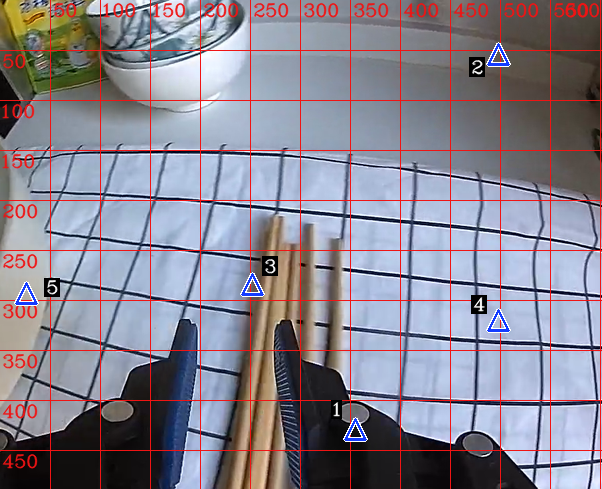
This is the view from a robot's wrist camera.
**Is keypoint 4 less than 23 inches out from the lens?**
Yes

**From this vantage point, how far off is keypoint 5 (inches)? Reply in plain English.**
Keypoint 5 sits about 8.4 inches away.

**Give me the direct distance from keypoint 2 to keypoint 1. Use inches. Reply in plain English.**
roughly 16.1 inches

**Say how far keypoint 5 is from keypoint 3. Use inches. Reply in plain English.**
Somewhere around 5.8 inches.

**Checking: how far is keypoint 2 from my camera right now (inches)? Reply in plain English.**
Around 13.8 inches.

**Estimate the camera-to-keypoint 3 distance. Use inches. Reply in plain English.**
10.2 inches from the camera.

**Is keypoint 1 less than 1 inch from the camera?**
No

